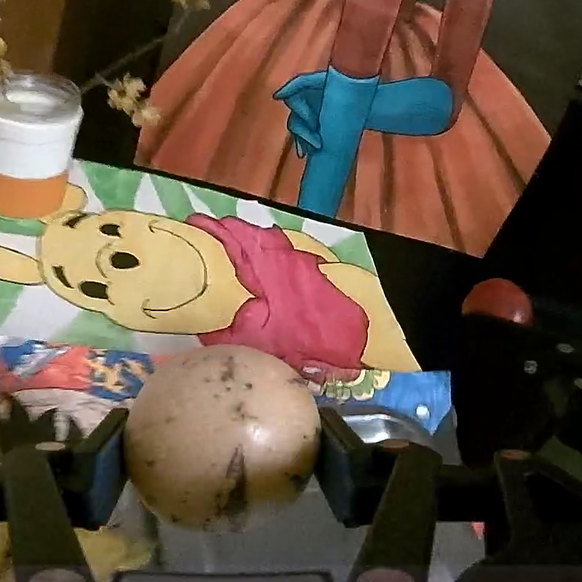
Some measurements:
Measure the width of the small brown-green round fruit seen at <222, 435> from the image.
0.045 metres
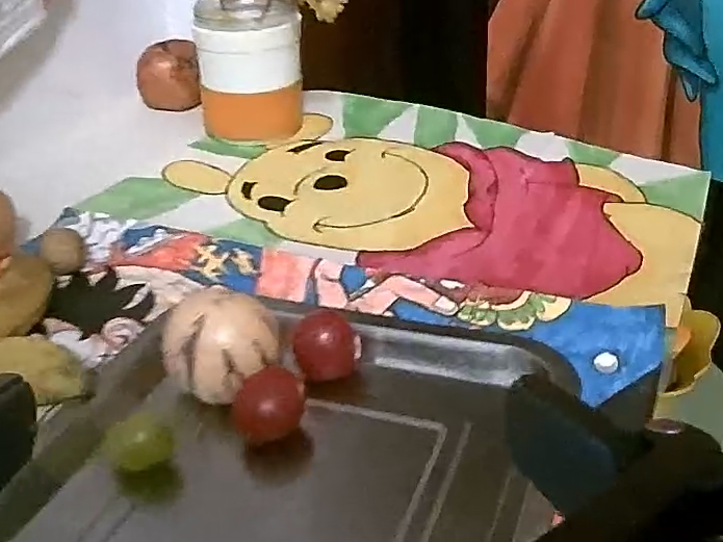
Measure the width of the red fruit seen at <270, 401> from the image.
0.032 metres
